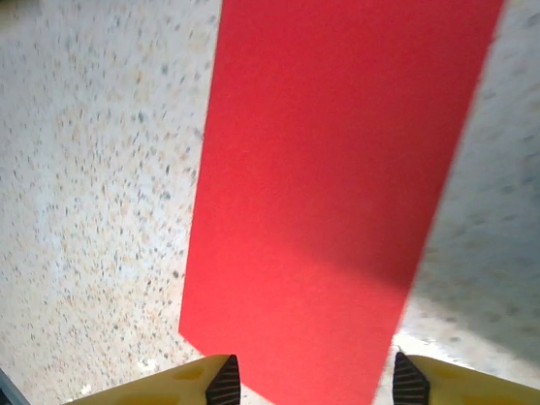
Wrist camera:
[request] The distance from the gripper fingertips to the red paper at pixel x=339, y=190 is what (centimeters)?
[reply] Around 5.7 centimeters to the red paper at pixel x=339, y=190.
